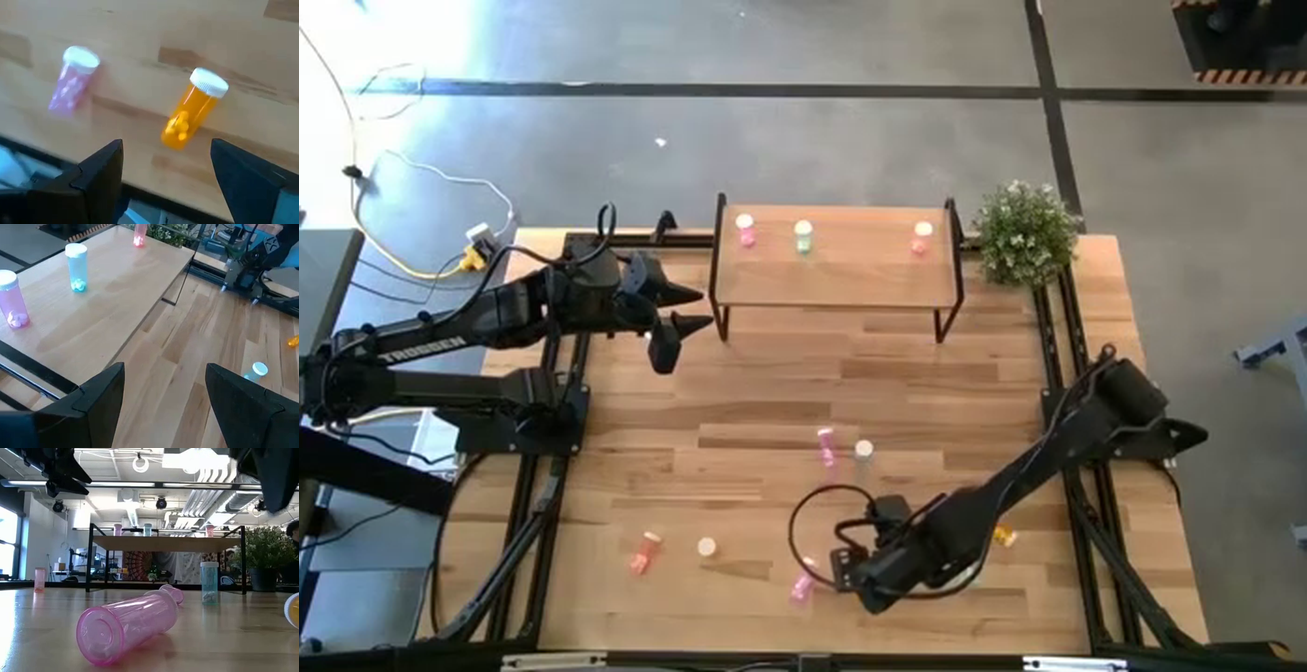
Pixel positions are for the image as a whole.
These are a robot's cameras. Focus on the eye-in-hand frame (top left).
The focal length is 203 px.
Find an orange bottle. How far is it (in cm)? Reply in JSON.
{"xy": [193, 109], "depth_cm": 14.3}
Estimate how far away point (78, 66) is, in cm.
16.2
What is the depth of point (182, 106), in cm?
14.8
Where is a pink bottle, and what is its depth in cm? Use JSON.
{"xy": [73, 79], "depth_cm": 18.0}
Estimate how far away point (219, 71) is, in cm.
14.8
